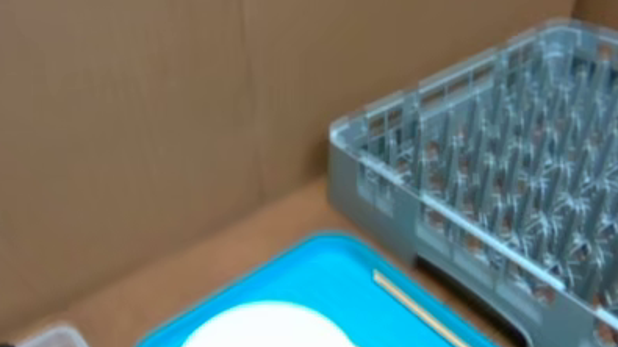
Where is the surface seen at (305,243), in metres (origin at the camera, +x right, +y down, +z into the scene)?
(-0.005, 0.084, 0.612)

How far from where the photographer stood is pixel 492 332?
524 millimetres

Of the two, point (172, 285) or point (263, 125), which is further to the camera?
point (263, 125)

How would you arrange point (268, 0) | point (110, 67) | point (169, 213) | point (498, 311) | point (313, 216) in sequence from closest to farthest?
point (110, 67) → point (498, 311) → point (268, 0) → point (169, 213) → point (313, 216)

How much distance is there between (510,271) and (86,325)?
0.449 metres

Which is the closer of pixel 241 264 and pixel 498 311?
pixel 498 311

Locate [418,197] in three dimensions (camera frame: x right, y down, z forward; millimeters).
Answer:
(115, 26, 548)

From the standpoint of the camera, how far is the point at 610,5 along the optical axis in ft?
3.071

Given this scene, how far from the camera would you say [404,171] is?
71.7cm

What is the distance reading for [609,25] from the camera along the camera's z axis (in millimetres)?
954

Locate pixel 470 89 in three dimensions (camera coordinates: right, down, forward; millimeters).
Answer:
(239, -124, 785)

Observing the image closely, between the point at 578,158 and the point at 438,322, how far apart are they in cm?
34.1

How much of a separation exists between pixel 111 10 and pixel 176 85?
0.338 feet

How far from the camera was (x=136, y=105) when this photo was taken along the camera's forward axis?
0.517 metres

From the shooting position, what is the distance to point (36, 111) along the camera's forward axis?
45.5 cm

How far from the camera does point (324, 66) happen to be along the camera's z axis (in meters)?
0.653

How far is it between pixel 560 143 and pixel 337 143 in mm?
331

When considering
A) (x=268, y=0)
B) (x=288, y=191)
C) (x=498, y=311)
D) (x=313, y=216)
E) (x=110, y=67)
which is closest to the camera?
(x=110, y=67)

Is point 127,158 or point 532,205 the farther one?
point 532,205

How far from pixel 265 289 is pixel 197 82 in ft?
0.804

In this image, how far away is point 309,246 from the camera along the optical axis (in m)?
0.613

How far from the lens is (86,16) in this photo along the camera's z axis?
0.444 meters

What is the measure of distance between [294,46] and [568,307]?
0.392 m
